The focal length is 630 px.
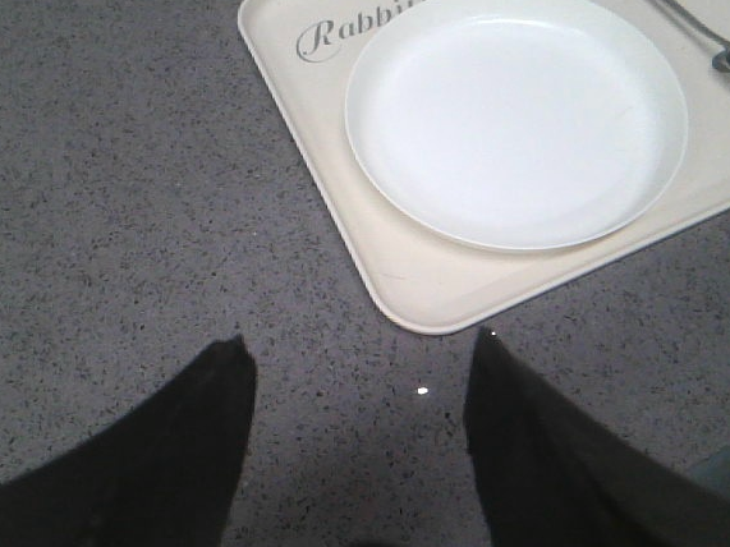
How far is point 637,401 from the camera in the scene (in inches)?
11.34

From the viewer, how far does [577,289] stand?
0.313 m

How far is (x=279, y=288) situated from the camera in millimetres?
322

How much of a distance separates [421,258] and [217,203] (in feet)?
0.384

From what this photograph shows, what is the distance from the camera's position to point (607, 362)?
29.7cm

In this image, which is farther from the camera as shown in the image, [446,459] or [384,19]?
[384,19]

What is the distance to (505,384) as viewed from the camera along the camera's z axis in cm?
10.5

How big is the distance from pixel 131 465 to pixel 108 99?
360 millimetres

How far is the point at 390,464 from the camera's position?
0.923 feet

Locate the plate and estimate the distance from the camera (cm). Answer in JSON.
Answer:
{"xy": [515, 111], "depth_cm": 36.0}

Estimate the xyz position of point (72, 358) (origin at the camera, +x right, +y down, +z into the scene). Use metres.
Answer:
(-0.143, 0.041, 0.311)

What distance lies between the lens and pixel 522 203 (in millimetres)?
333

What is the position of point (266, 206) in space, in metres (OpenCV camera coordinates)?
(-0.054, -0.037, 0.344)

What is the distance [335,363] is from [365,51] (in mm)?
184

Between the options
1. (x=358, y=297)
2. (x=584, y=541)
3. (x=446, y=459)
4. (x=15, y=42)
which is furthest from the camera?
(x=15, y=42)

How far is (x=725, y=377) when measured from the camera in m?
0.291

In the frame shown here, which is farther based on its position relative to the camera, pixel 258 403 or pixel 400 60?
pixel 400 60

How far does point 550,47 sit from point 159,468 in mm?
369
